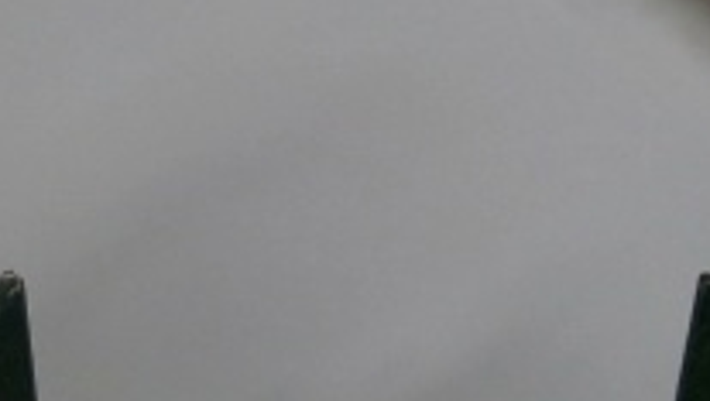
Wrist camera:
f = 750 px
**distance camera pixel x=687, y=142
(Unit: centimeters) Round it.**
17 cm or so.

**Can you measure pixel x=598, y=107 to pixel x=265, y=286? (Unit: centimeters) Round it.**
It's about 8 cm.

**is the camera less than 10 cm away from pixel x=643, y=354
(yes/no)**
no

